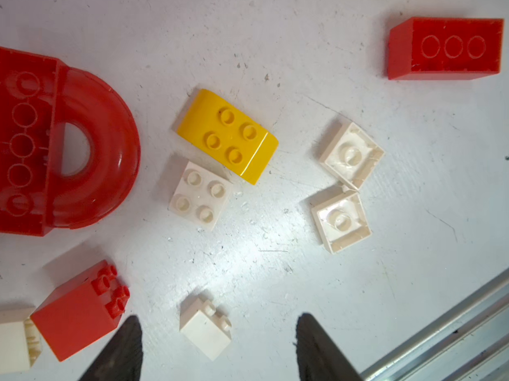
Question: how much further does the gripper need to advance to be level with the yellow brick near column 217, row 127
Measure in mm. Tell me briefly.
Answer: I'd say 99 mm.

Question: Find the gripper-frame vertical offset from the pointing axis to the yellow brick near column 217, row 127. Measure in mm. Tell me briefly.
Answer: Roughly 38 mm up.

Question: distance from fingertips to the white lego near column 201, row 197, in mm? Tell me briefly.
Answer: roughly 84 mm

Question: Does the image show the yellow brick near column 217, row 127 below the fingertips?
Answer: No.

